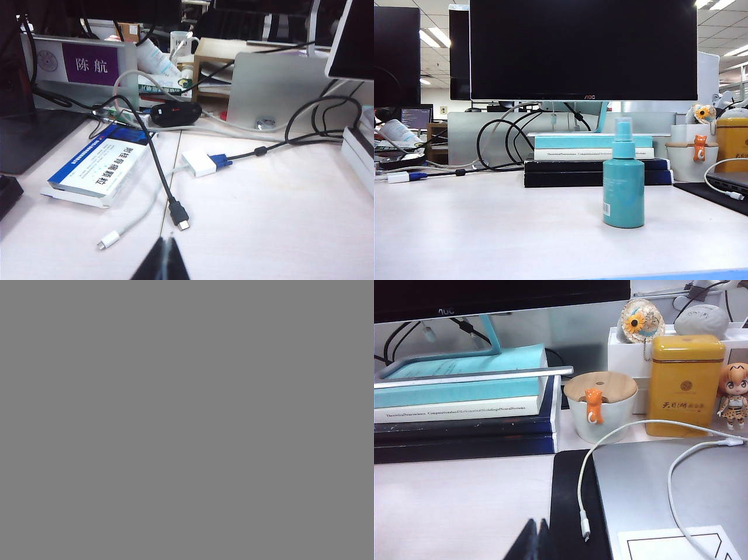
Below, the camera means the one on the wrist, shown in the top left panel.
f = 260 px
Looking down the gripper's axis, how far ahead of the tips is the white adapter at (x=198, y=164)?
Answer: Still 30.0 cm.
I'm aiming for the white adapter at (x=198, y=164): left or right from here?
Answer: Right, I think.
